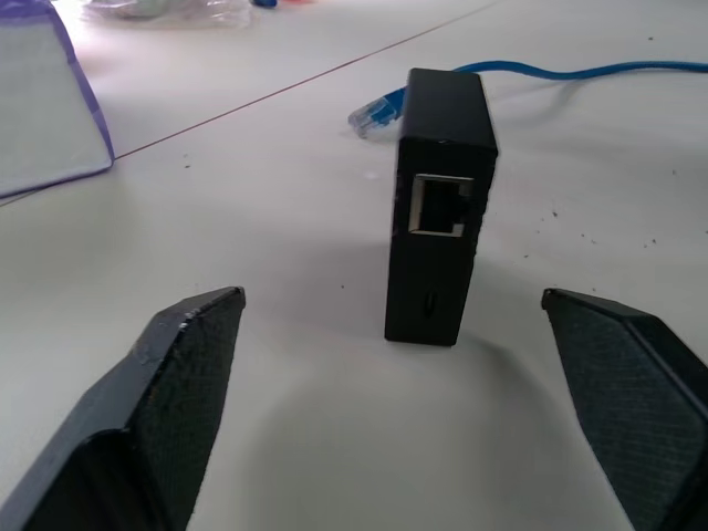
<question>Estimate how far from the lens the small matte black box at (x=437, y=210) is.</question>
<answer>9.0 cm.</answer>
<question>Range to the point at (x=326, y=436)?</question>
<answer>9.2 cm.</answer>
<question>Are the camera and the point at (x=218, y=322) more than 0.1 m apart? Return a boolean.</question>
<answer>False</answer>
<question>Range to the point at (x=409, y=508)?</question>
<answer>8.1 cm.</answer>
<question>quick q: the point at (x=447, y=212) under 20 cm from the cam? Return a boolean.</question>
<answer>True</answer>
